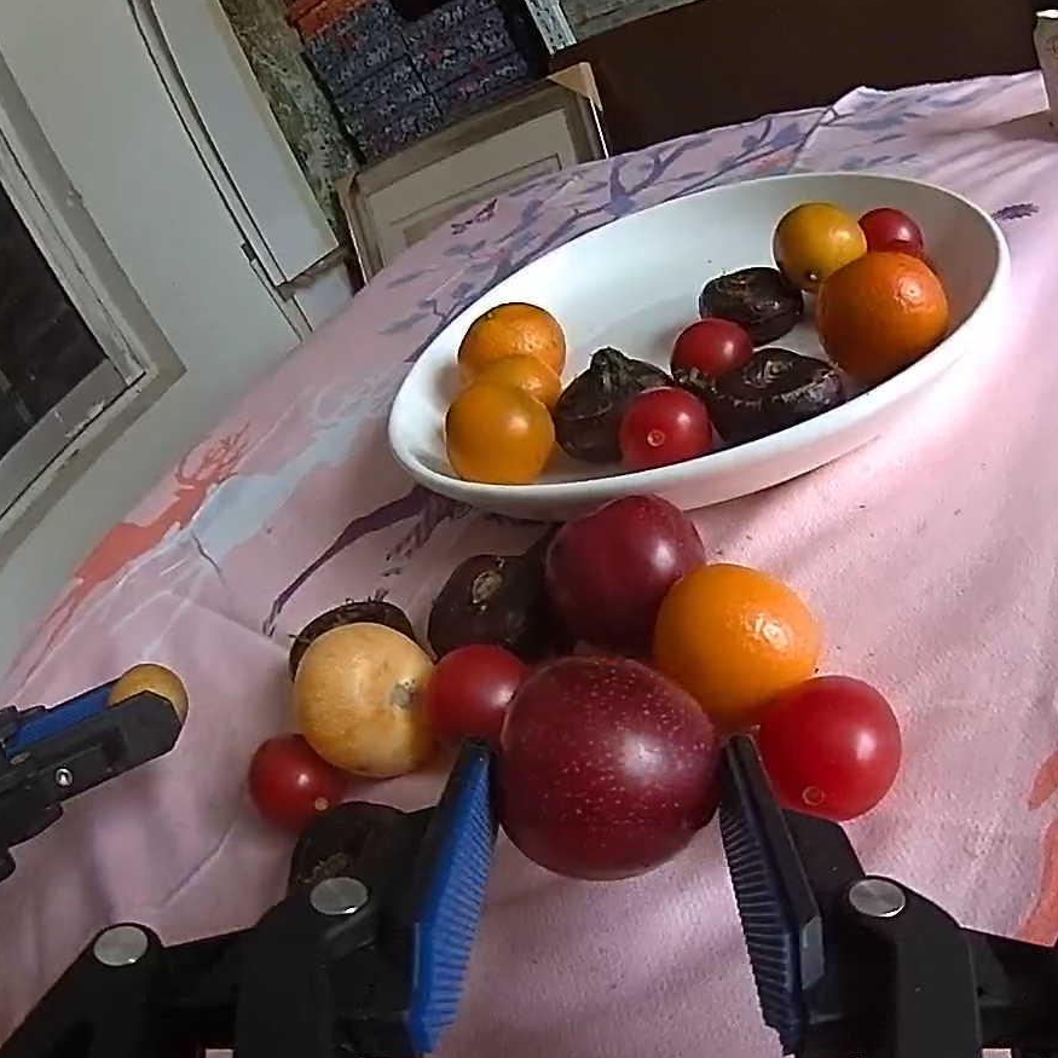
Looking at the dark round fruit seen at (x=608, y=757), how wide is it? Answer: About 34 millimetres
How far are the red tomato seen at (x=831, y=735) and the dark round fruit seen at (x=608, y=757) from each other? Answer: About 46 millimetres
